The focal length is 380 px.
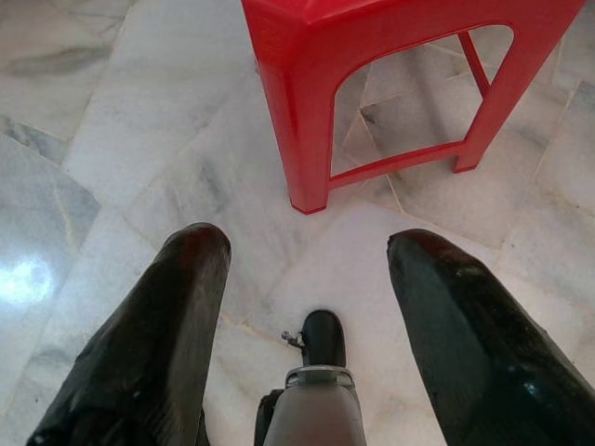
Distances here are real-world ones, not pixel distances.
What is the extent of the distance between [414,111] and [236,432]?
64.1 centimetres

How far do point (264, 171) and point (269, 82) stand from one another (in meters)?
0.367

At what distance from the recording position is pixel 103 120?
0.756 meters

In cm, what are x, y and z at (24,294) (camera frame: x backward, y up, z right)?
(-71.6, -15.0, -52.0)

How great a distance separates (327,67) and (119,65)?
654 mm

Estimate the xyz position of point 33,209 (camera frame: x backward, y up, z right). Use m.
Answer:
(-0.744, 0.014, -0.523)

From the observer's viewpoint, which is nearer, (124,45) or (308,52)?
(308,52)

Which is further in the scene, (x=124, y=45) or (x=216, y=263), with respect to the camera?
(x=124, y=45)

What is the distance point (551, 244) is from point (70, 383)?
72.7 centimetres

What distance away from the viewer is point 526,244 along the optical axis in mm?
621

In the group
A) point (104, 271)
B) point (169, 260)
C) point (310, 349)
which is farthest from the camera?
point (104, 271)

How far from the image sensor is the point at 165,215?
702 mm

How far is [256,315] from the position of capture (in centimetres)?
64.9

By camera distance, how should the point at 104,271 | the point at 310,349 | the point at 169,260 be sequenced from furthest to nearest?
the point at 104,271
the point at 310,349
the point at 169,260

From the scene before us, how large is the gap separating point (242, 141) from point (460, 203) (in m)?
0.410

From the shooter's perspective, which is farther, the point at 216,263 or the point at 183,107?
the point at 183,107

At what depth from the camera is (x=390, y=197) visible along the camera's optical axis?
25.94 inches

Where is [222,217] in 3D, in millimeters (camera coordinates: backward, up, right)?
(-687, -2, -133)

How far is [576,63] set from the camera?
661mm

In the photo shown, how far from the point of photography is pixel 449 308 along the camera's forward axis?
0.226 ft

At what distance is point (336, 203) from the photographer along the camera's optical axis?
66.7 centimetres

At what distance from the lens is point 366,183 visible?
66.7 cm

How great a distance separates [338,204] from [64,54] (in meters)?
0.681
